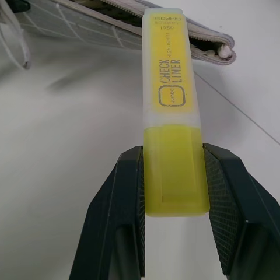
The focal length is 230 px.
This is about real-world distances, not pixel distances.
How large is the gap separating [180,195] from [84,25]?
149 mm

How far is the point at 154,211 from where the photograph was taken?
0.274ft

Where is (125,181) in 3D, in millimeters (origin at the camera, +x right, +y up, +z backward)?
(-4, -13, -70)

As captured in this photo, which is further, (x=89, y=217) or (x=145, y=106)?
(x=145, y=106)

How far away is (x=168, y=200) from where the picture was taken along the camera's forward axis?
8.4 centimetres

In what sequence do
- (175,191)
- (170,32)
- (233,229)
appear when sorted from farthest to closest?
1. (170,32)
2. (175,191)
3. (233,229)

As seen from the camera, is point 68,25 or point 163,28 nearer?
point 163,28

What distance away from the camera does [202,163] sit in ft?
0.295

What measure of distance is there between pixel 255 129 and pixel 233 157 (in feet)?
0.692

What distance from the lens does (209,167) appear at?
85 millimetres

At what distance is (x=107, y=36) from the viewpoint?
179 mm

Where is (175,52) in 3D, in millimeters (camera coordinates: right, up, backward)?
(19, 45, -118)

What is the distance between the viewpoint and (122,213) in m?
0.062

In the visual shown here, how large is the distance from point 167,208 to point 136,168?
21 mm

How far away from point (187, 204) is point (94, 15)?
0.458 feet

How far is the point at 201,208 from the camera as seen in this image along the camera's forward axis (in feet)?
0.271

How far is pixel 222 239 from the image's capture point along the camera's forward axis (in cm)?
7.0
